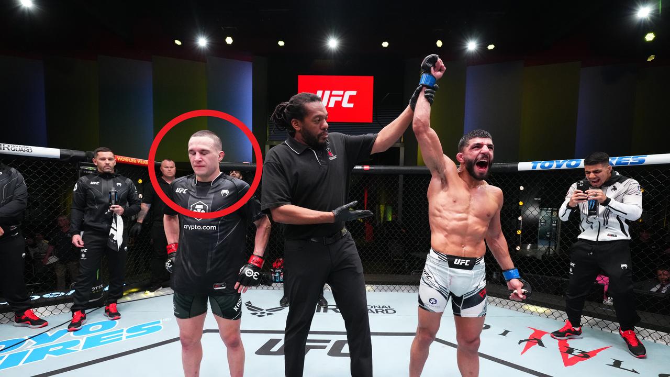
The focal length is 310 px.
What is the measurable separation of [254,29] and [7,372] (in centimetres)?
644

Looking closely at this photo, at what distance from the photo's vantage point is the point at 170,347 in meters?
2.85

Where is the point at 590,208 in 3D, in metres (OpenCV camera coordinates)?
(2.53, 0.19, 3.08)

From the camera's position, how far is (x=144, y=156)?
707 cm

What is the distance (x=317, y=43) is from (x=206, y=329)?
5.97m

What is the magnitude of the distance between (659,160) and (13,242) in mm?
6501

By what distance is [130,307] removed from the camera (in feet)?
12.8

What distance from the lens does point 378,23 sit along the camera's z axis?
6.48 meters

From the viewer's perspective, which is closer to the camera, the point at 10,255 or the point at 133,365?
the point at 133,365

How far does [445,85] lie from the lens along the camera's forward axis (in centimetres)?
725

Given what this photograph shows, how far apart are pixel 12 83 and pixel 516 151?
1063cm

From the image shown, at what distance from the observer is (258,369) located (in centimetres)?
251

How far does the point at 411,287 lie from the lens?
16.1 feet

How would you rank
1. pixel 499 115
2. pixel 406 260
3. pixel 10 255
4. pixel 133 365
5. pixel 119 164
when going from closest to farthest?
pixel 133 365
pixel 10 255
pixel 119 164
pixel 406 260
pixel 499 115

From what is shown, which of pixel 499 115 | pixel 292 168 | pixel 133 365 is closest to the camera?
pixel 292 168

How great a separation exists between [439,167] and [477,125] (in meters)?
5.85

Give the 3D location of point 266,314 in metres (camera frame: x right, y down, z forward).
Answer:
(-0.81, 1.49, 3.68)

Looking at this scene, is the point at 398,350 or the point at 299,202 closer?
the point at 299,202

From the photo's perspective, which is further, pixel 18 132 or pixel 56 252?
pixel 18 132

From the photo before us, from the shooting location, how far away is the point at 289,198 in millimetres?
1648

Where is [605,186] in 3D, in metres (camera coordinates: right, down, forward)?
(2.74, -0.02, 3.17)

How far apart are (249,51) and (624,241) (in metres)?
7.24

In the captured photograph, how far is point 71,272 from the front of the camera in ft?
14.4
